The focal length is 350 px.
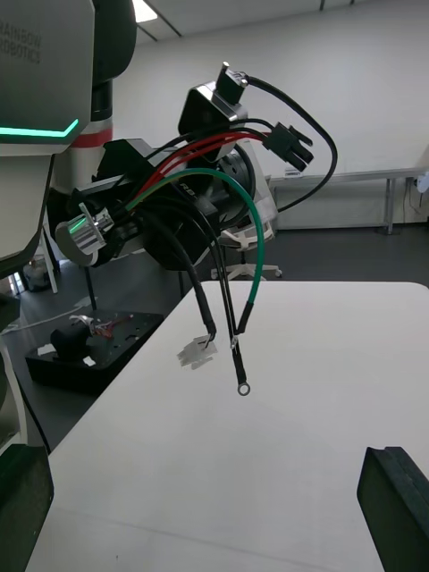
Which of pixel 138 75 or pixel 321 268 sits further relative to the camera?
pixel 138 75

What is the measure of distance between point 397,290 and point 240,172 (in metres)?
0.877

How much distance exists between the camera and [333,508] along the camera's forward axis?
1.377 feet

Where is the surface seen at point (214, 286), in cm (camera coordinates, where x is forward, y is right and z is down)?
(120.3, 1.8, -0.2)

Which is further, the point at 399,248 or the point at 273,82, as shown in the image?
the point at 273,82

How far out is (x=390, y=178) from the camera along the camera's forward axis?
4.373 meters

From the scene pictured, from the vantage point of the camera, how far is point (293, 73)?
4.254m

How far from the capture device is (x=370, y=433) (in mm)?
526

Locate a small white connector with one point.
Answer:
[198, 353]

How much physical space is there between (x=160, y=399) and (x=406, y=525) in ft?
1.986

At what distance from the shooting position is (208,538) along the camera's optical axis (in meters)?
0.399

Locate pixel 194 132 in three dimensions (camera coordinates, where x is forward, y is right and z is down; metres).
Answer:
(0.260, -0.011, -0.115)

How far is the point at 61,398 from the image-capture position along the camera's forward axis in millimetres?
1861

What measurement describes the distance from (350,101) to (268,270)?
242.3 centimetres

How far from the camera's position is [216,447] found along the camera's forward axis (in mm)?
527

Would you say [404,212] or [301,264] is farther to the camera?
[404,212]

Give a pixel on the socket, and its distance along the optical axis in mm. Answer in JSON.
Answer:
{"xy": [85, 234], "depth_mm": 235}

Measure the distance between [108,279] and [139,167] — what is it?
380.0 centimetres

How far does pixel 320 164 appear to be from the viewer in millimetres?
4430
